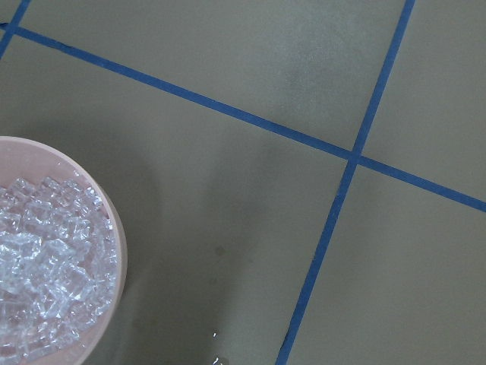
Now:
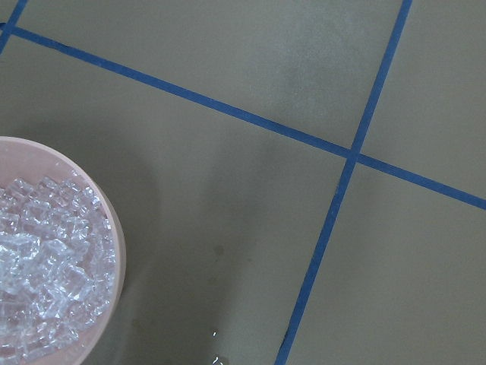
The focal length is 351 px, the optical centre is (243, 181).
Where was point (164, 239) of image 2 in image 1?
[165, 240]
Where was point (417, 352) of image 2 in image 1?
[417, 354]
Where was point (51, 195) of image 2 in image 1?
[52, 194]
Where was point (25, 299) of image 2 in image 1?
[26, 298]
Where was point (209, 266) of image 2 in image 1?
[210, 267]
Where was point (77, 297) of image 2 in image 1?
[78, 297]
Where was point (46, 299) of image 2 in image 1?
[47, 298]
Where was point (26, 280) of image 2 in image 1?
[28, 280]
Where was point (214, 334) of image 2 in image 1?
[214, 335]
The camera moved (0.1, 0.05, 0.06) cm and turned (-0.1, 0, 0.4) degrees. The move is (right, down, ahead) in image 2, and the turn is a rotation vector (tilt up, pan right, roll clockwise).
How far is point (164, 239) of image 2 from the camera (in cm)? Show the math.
Match in image 1: (165, 240)
Lens distortion: small
With the camera's turn undone = (165, 240) rotated by (0.1, 0, -0.4) degrees = (165, 240)
Shift in x = 165 − 164 = 1 px, too small to triangulate
Depth by eye ≈ 35.5 cm
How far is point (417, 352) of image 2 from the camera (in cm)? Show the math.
Match in image 1: (417, 354)
Lens distortion: small
With the camera's turn undone = (417, 354) rotated by (0.1, 0, -0.4) degrees = (418, 352)
Shift in x = 418 − 417 = 1 px, too small to triangulate
Depth by eye ≈ 34.1 cm
